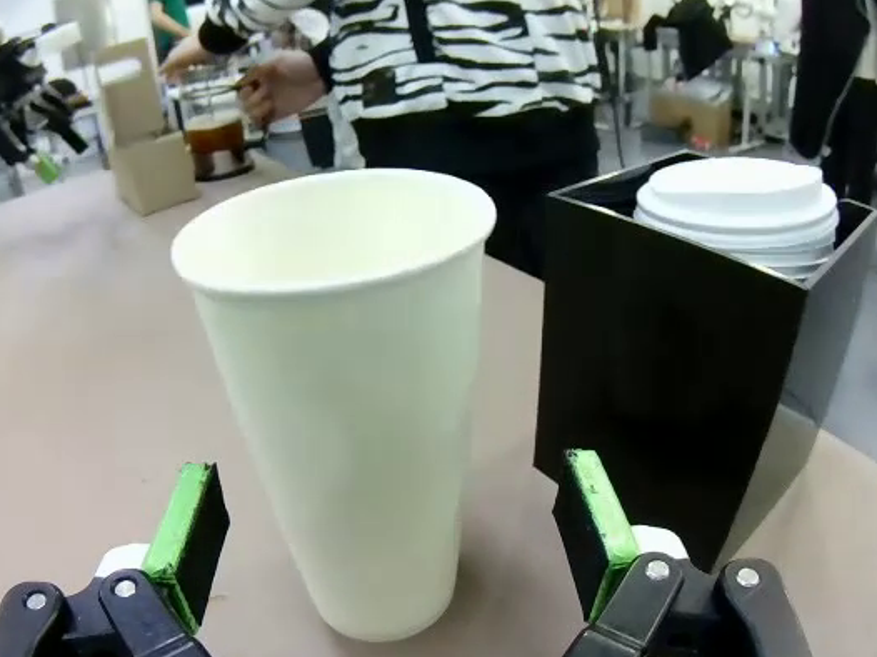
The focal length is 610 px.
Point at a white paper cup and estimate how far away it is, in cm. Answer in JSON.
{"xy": [339, 437], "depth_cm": 15.2}
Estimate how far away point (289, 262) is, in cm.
19.9
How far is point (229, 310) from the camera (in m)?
0.138
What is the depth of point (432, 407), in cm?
15.7
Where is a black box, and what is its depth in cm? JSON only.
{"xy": [691, 362], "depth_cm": 19.0}
